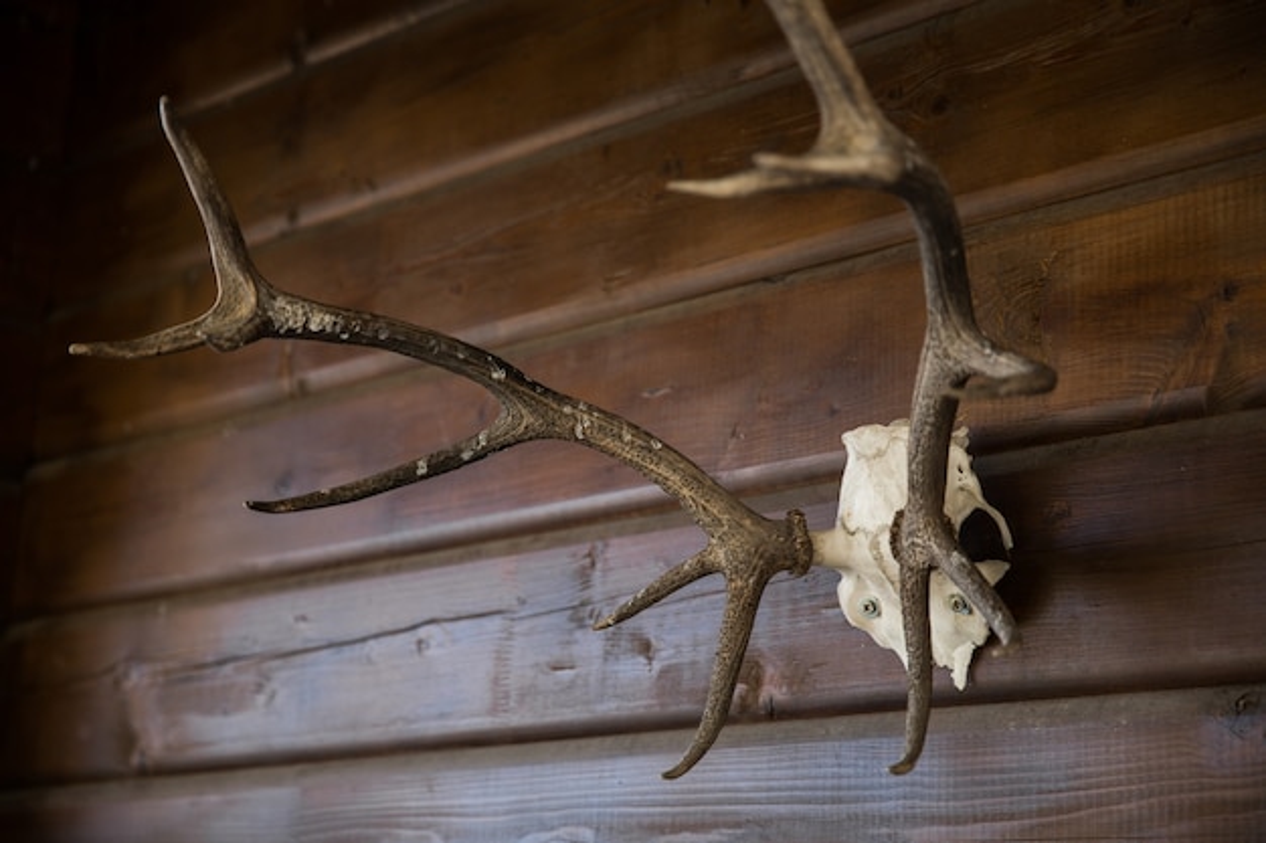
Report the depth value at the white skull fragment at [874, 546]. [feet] 5.7
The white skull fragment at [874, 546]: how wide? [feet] 0.5
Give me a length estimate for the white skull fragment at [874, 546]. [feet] 0.7
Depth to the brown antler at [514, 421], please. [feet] 6.0
